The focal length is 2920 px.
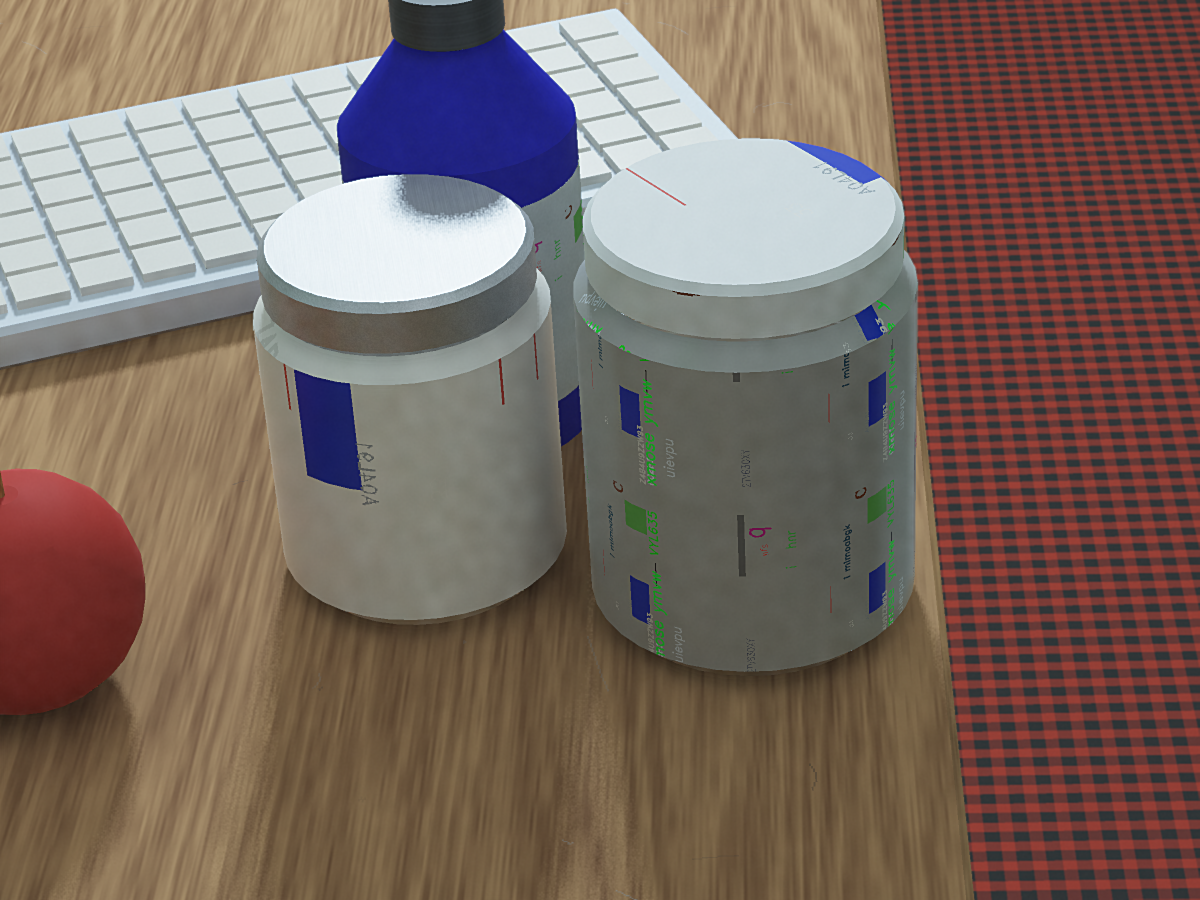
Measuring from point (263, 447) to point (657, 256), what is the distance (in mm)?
188

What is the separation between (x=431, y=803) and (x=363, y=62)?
37.0cm

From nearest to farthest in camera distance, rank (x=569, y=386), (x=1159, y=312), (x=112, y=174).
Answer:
(x=569, y=386) < (x=112, y=174) < (x=1159, y=312)

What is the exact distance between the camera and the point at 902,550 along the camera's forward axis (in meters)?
0.718

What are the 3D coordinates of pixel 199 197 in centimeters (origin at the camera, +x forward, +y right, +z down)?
(90.9, -12.5, -7.9)

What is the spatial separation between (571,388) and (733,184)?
12.4 centimetres

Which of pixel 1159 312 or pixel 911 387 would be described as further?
pixel 1159 312

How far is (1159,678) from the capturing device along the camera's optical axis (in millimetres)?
1946

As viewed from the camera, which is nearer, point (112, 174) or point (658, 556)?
point (658, 556)

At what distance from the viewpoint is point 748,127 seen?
0.967 meters

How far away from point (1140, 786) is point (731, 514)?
1.226m

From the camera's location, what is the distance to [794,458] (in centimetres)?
67.9

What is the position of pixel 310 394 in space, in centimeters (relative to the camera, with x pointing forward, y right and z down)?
(70.7, -7.0, -1.3)

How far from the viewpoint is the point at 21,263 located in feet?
2.885

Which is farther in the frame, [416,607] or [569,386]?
[569,386]

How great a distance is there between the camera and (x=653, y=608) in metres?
0.712

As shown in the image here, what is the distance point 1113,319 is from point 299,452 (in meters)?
1.688

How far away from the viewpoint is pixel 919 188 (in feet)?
8.317

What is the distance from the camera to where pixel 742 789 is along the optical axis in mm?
684

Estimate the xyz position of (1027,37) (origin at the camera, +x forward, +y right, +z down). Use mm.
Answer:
(2775, 406, -392)

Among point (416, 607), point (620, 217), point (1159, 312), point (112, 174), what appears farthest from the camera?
point (1159, 312)

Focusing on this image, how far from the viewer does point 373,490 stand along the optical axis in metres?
0.716

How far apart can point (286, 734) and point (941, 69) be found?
209.9 cm
